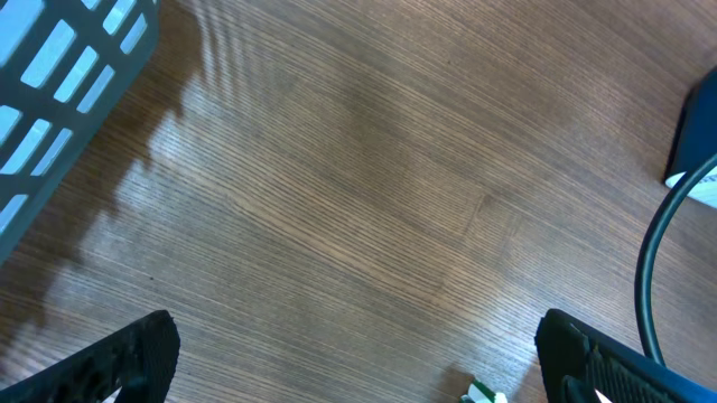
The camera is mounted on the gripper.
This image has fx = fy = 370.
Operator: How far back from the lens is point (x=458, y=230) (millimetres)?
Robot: 273 mm
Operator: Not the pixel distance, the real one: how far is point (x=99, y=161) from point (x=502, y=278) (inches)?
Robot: 11.4 in
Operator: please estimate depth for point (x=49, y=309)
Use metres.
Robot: 0.213 m
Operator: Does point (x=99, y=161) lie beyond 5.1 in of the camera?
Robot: yes
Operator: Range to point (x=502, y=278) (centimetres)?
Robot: 28.0 cm
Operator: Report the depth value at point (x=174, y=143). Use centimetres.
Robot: 23.2 cm
